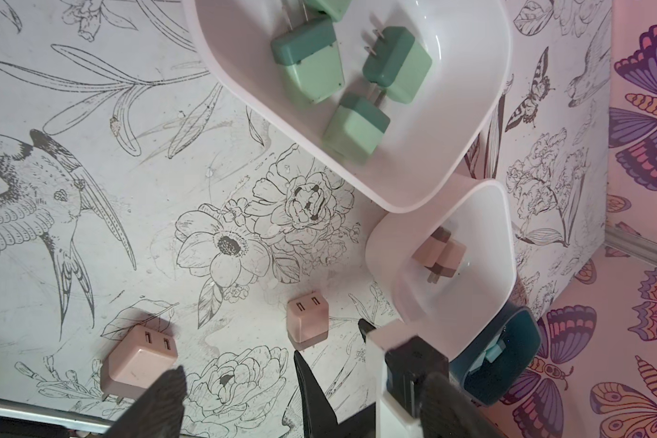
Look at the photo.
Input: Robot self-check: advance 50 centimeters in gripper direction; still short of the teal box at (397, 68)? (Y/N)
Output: N.
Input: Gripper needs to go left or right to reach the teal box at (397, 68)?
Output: Right.
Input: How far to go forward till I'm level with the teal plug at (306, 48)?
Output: 17.6 centimeters.
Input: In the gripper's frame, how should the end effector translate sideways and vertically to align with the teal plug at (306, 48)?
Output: Right 0.1 centimeters; up 8.2 centimeters.
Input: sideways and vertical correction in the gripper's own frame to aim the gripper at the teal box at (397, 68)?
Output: Right 7.4 centimeters; up 6.8 centimeters.
